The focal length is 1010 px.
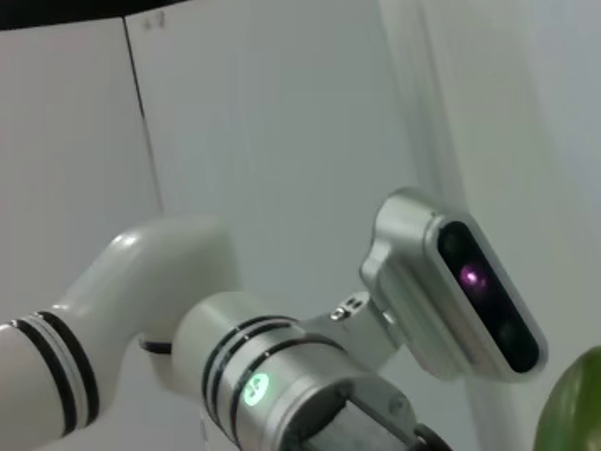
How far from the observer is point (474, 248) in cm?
40.2

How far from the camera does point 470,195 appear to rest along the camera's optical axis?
1.167 m

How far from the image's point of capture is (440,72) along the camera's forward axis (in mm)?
1210

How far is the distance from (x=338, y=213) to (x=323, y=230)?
0.100ft

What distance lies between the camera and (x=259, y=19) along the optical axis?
1463 millimetres

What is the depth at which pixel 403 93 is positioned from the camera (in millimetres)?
1384

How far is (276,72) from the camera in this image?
56.66 inches

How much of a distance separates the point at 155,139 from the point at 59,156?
0.432ft

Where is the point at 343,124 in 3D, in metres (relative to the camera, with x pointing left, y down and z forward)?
(-0.058, -0.137, 1.393)

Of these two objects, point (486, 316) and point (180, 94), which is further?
point (180, 94)

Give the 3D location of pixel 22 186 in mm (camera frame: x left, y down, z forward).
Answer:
(378, -51, 1455)

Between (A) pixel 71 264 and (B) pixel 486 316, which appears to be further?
(A) pixel 71 264

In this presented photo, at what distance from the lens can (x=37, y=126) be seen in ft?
4.830

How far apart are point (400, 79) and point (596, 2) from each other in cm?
60.4

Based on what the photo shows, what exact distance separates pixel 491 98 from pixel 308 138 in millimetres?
398

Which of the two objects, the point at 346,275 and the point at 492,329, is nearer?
the point at 492,329

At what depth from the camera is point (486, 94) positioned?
1069mm

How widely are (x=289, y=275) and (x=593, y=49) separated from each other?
652 millimetres

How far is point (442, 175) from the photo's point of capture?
1.268 meters

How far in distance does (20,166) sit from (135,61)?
21.6cm

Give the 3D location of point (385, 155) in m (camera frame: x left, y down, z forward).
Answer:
(-0.113, -0.095, 1.366)
